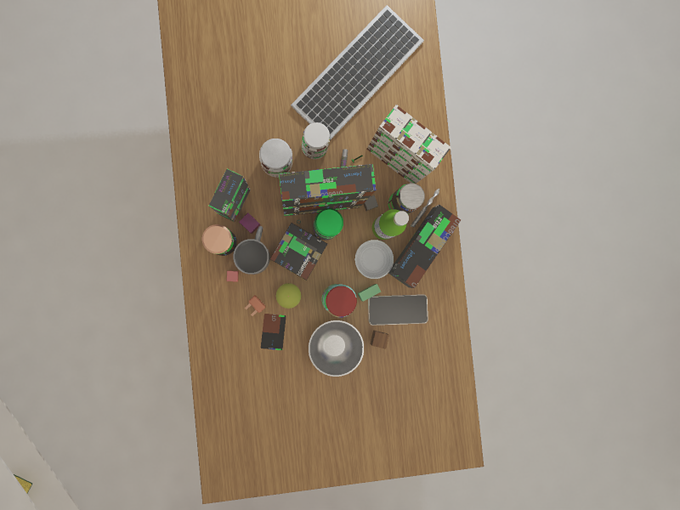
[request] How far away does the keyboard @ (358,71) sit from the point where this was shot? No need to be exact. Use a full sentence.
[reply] The camera is separated from the keyboard @ (358,71) by 1.4 m.
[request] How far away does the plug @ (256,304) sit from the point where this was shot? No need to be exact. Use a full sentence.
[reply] The camera is separated from the plug @ (256,304) by 1.3 m.
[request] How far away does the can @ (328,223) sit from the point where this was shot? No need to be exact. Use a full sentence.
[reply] The camera is separated from the can @ (328,223) by 1.2 m.
